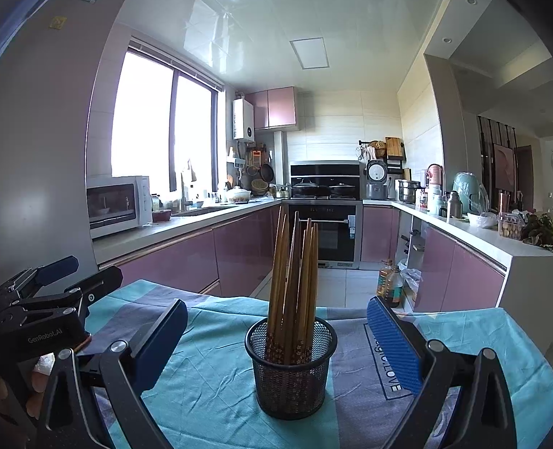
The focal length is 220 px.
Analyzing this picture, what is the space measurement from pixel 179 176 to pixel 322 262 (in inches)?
72.20

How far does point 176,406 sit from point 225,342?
0.146m

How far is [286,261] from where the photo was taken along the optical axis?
0.248m

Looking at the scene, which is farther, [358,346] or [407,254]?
[407,254]

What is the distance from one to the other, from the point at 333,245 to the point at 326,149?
1.306m

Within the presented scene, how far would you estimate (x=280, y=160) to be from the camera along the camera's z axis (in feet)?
9.817

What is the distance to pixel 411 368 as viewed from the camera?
2.31 inches

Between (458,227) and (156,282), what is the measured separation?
1.356m

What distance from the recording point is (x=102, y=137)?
3.073 ft

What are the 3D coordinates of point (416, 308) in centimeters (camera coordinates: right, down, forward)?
(98.5, 56.6, 124.0)

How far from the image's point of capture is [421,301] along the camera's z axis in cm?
116.8

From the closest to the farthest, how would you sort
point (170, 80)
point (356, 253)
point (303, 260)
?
point (303, 260) → point (170, 80) → point (356, 253)

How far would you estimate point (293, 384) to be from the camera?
0.162 metres

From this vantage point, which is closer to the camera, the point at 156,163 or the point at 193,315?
the point at 193,315

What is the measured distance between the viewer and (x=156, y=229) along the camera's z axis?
88.9cm

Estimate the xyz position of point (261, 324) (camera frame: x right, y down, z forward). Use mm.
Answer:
(-17, 109, 222)

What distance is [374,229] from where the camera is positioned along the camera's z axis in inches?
91.10

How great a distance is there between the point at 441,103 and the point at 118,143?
254.9 centimetres

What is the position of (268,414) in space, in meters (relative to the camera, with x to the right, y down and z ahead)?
(-0.009, 0.214, 0.181)

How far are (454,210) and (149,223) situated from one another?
1.782 metres

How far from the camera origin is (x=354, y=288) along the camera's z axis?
79.23 inches

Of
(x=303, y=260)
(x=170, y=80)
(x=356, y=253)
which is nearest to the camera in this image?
(x=303, y=260)

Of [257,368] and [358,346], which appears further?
[358,346]
